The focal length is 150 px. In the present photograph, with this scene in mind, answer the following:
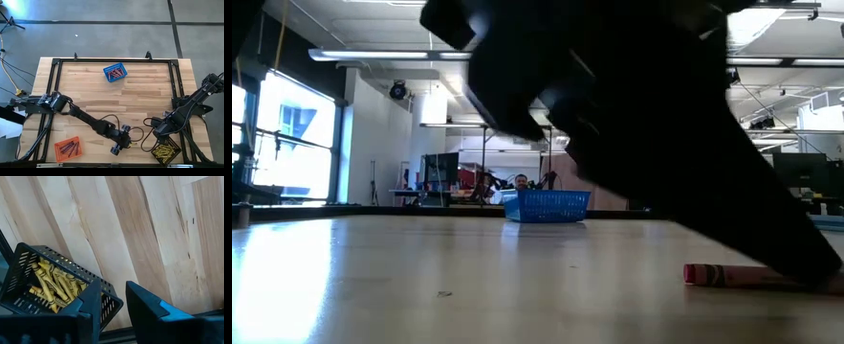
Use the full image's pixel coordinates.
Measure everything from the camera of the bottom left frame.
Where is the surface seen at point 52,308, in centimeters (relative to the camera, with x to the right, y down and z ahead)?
(-9.9, 8.1, 24.7)

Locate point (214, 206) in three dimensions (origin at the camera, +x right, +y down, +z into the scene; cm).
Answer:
(13.2, -6.8, 20.2)

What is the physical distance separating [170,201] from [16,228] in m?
0.230

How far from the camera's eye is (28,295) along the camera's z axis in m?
0.246

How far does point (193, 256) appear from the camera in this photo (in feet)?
0.745

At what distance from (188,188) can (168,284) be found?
13.8 cm

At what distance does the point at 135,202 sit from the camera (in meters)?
0.206

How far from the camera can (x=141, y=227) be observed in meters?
0.217

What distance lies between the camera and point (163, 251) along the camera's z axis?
22.7 cm

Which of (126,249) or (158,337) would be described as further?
(126,249)

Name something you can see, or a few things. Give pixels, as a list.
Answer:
- black mesh basket [26, 267]

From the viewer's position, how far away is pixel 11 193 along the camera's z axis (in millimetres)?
210

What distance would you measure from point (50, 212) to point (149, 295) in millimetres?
196

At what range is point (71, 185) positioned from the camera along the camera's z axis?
0.202 metres

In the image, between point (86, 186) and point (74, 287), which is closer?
point (86, 186)

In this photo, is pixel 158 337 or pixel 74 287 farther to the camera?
pixel 74 287

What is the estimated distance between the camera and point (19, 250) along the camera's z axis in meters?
0.185

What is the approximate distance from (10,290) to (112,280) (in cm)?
15.8
